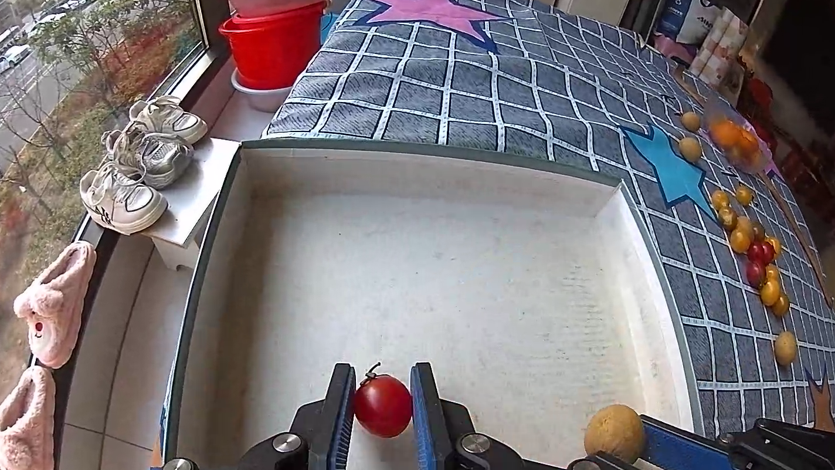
[request] Asked to hand over the right-hand one of the two as seen in the picture, which would you give, the red cherry tomato at [382, 406] or the shoes?
[reply] The red cherry tomato.
[request] To move the shoes toward the middle of the image, do I slide it right or left?
[reply] Right.
[request] With image rows numbered from the top starting at zero, is the row number of the shoes smaller than that of the red cherry tomato at [382, 406]?
[reply] Yes.
[request] Relative to the red cherry tomato at [382, 406], does the shoes belong to the background or the foreground of the shot?
[reply] The background.
